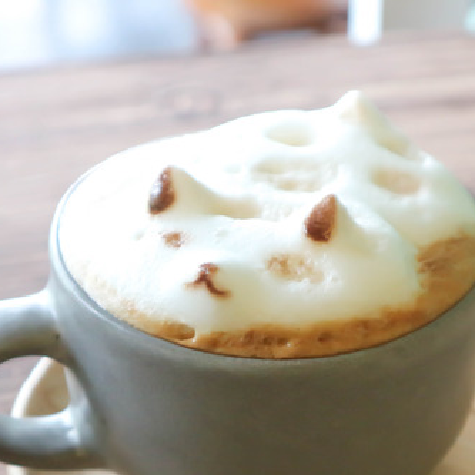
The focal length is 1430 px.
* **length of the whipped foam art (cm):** 8.8
